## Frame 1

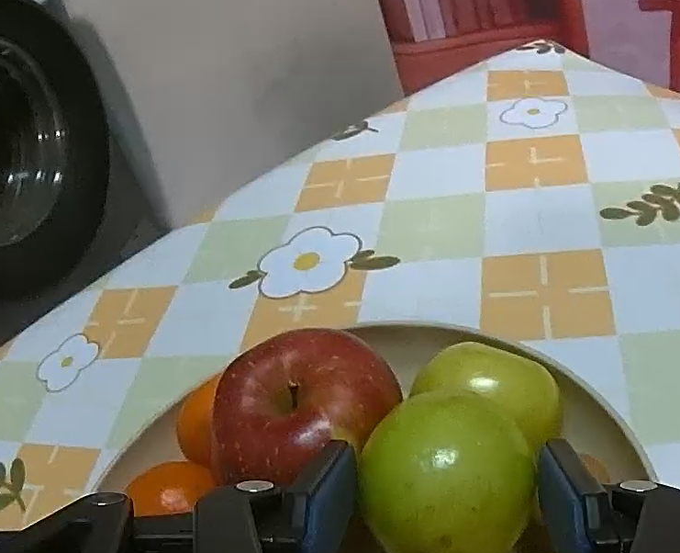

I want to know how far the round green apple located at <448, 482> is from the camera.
The estimated depth of the round green apple located at <448, 482> from the camera is 151 millimetres.
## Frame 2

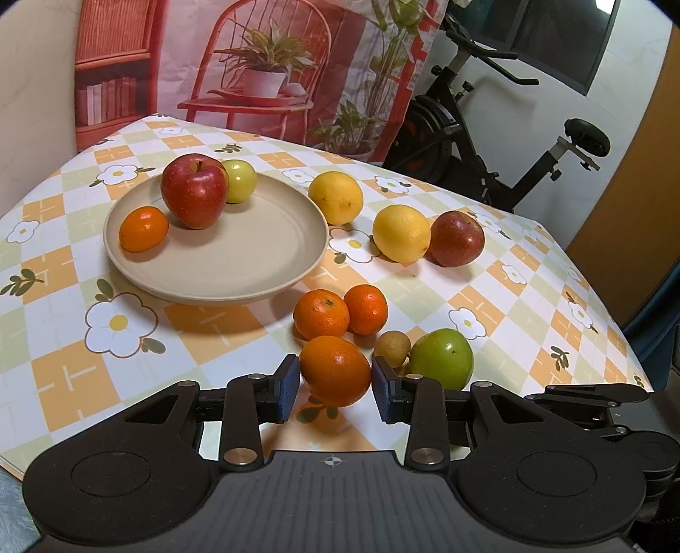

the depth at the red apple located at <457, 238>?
Relative to the camera, the red apple located at <457, 238> sits at a depth of 312 millimetres.
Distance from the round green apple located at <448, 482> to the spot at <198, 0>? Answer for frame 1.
Between the spot at <198, 0> and the round green apple located at <448, 482>, the distance is 1079 millimetres.
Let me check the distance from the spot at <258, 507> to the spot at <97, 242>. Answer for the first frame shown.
The 3D distance between the spot at <258, 507> and the spot at <97, 242> comes to 1165 millimetres.
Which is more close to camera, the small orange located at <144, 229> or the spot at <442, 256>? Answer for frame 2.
In the comparison between the small orange located at <144, 229> and the spot at <442, 256>, the closer to the camera is the small orange located at <144, 229>.
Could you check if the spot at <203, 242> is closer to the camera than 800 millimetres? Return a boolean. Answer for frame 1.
true
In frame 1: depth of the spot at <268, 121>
The distance from the camera to the spot at <268, 121> comes out to 1189 millimetres.
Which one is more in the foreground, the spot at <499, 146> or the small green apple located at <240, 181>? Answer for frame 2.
Looking at the spot at <499, 146> and the small green apple located at <240, 181>, what sits nearer the lens is the small green apple located at <240, 181>.
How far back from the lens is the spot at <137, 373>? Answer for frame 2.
The spot at <137, 373> lies at roughly 164 millimetres from the camera.
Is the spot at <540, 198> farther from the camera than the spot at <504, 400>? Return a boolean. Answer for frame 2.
true
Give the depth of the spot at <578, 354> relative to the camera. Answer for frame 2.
The spot at <578, 354> sits 303 millimetres from the camera.
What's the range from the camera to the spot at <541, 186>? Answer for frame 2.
The photo places the spot at <541, 186> at a depth of 1210 millimetres.
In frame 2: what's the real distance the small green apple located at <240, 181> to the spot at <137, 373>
As the crow flies, the small green apple located at <240, 181> to the spot at <137, 373> is 203 millimetres.
